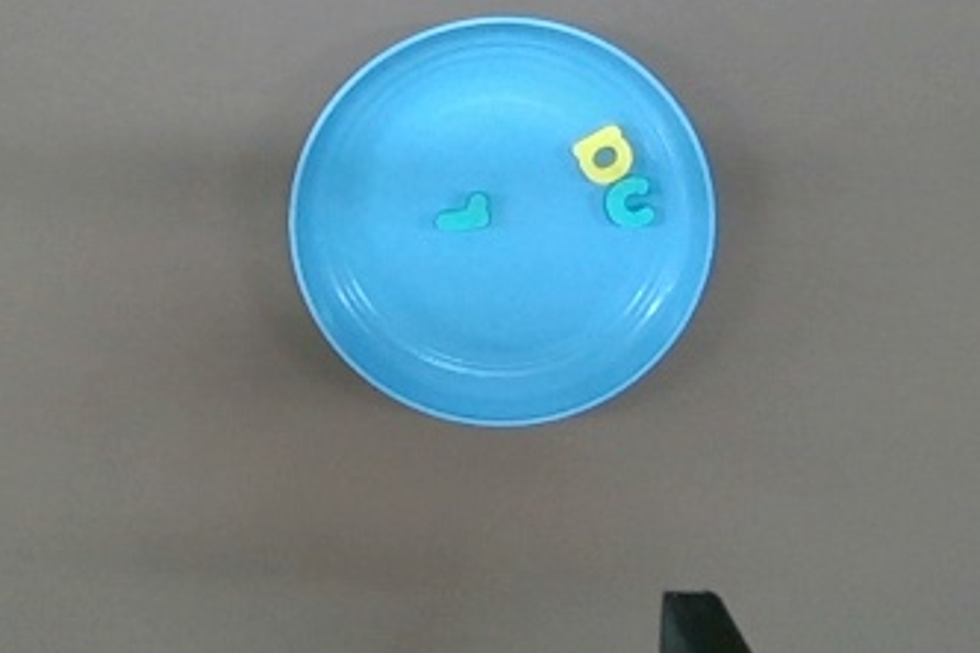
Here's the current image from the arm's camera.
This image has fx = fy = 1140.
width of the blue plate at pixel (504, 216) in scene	7.7 in
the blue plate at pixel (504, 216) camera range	21.5 in
